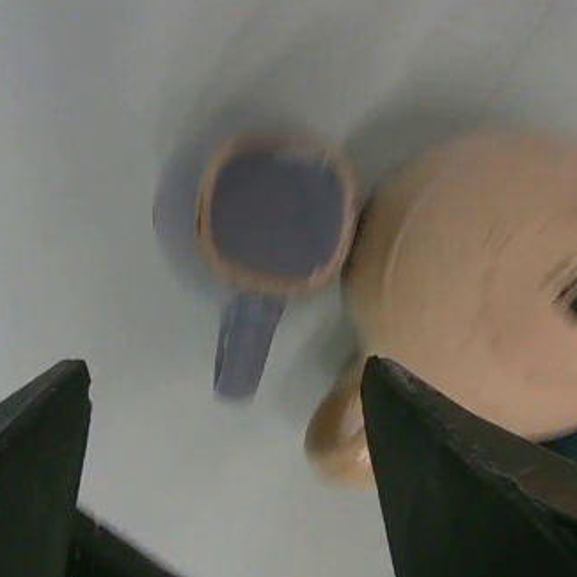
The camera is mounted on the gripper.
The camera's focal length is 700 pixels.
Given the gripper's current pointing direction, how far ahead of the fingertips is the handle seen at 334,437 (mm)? 29 millimeters
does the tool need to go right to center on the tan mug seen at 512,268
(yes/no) yes
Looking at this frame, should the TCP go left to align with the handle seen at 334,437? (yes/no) no
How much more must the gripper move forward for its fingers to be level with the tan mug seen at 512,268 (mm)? 39 millimeters
